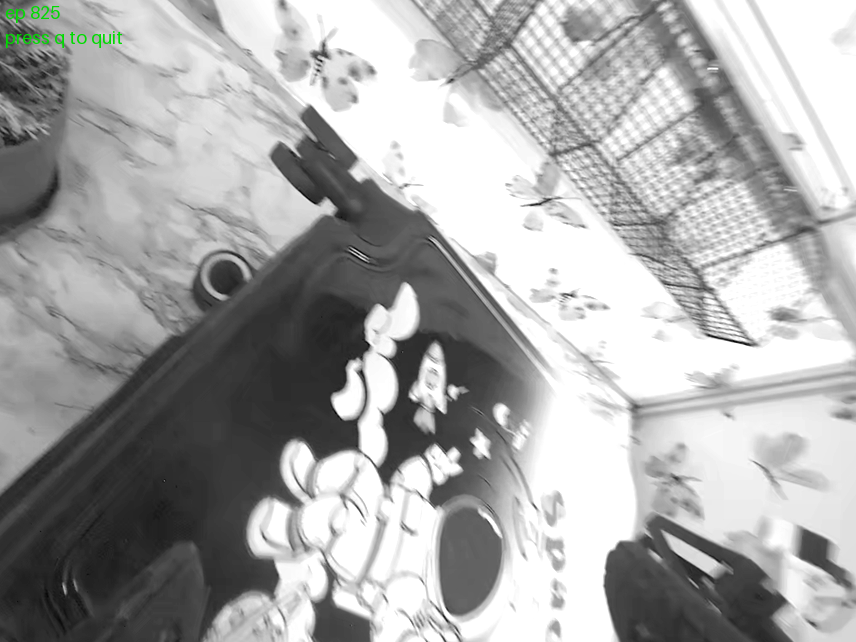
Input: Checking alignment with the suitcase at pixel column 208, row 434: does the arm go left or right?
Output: left
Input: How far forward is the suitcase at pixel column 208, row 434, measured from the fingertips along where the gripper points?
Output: 94 millimeters
